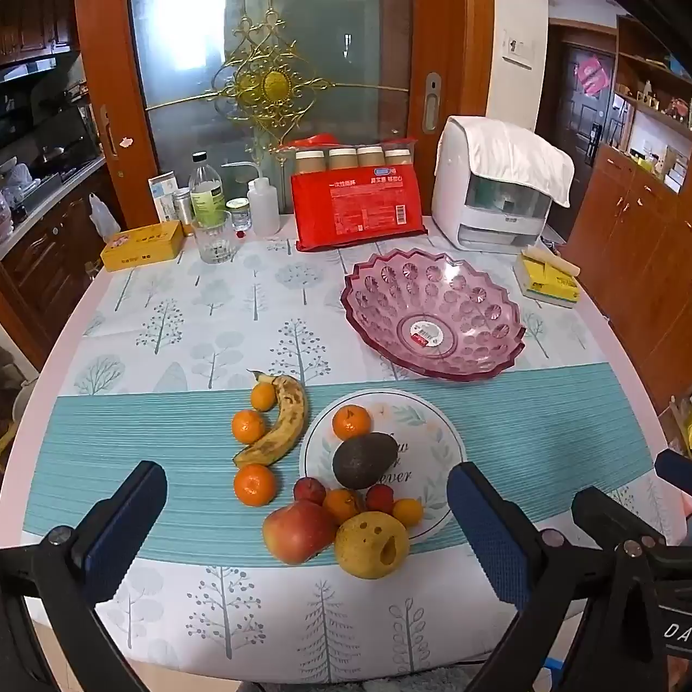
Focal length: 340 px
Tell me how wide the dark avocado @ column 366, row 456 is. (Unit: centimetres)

7 cm

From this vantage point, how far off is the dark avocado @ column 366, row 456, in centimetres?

33 cm

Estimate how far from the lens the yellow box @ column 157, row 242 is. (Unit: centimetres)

63 cm

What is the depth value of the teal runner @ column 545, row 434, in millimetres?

380 mm

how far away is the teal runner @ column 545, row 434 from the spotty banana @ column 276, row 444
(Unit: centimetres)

38 cm

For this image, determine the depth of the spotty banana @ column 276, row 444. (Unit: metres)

0.37 m

